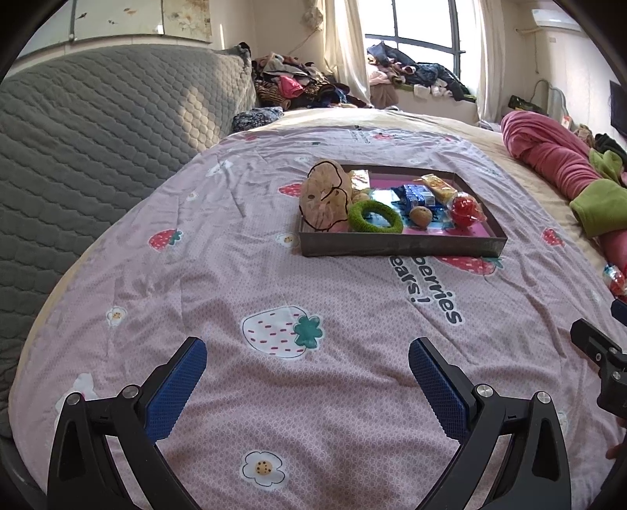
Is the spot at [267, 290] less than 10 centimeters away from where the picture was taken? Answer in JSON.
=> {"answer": false}
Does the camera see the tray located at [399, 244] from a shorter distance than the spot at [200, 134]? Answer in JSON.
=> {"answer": true}
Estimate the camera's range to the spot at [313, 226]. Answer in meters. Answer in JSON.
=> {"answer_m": 0.32}
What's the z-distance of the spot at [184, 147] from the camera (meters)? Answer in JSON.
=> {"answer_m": 0.73}
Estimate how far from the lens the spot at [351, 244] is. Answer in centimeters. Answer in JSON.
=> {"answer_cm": 30}
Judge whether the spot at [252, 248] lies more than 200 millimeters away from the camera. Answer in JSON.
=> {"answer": true}
